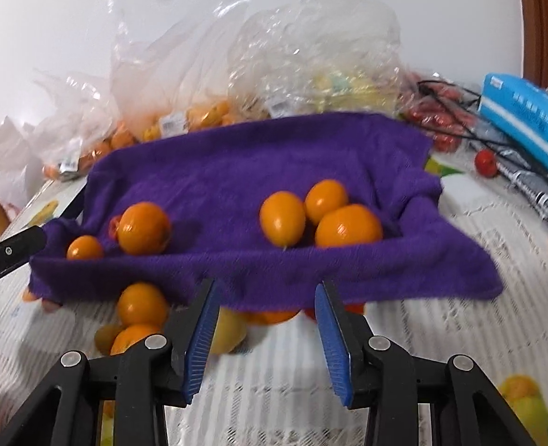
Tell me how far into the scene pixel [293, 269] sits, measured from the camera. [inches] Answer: 6.2 inches.
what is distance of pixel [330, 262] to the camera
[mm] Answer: 152 millimetres.
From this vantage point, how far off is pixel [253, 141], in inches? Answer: 12.6 inches.
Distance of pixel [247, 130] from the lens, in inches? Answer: 12.5 inches.
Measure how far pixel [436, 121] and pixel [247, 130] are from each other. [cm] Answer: 21.8 centimetres.
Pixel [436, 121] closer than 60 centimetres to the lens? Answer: Yep.
